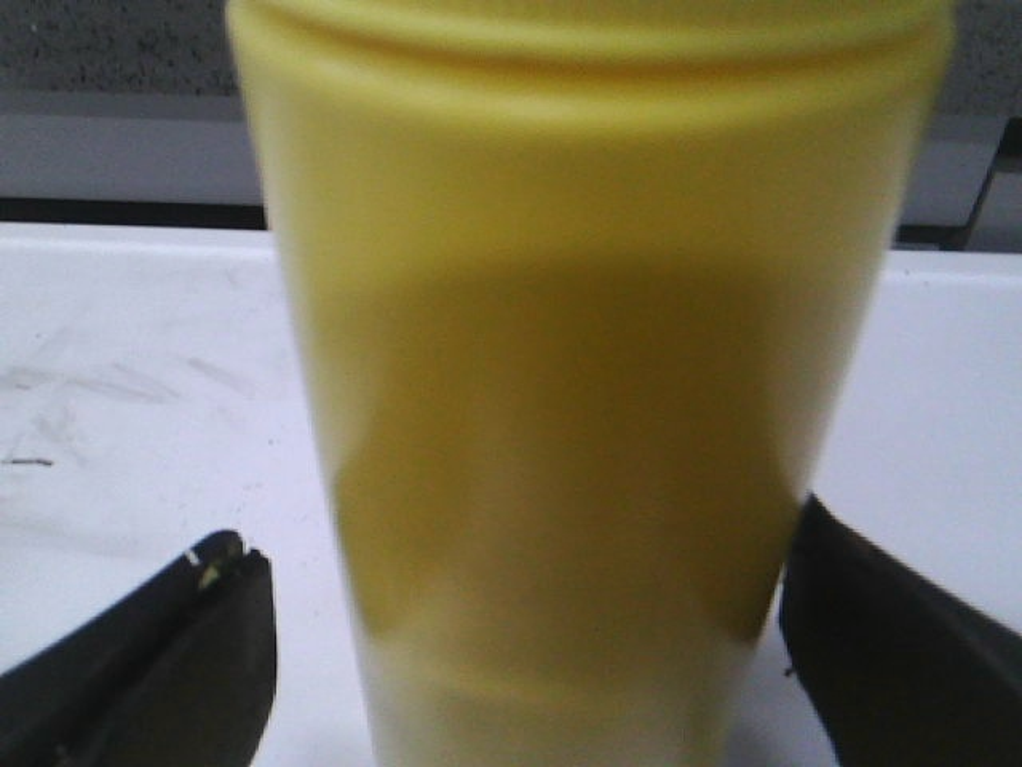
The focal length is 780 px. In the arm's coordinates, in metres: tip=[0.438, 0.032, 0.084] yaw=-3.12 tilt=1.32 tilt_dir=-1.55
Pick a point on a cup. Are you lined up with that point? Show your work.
Cup: at (583, 235)
Spot straight below the gripper: (526, 580)
Error right in the picture ≈ 0.005 m
Error up in the picture ≈ -0.017 m, after correcting for the viewing angle (in raw pixels, the point is above the landing spot)
Picture right, in the arm's axes = (cos(yaw), sin(yaw)) = (cos(-3.12), sin(-3.12)) = (-1.000, -0.022)
Picture up, in the arm's axes = (-sin(yaw), cos(yaw)) = (0.022, -1.000)
Move = error right * picture right + error up * picture up = 0.005 * (-1.000, -0.022) + (-0.017) * (0.022, -1.000) = (-0.005, 0.017) m
New position = tip + move = (0.438, 0.032) + (-0.005, 0.017) = (0.433, 0.049) m
Distance to move = sqrt((-0.005)^2 + 0.017^2) = 0.018 m
Lined up (within 0.02 m)? 0.018 < 0.02, so yes
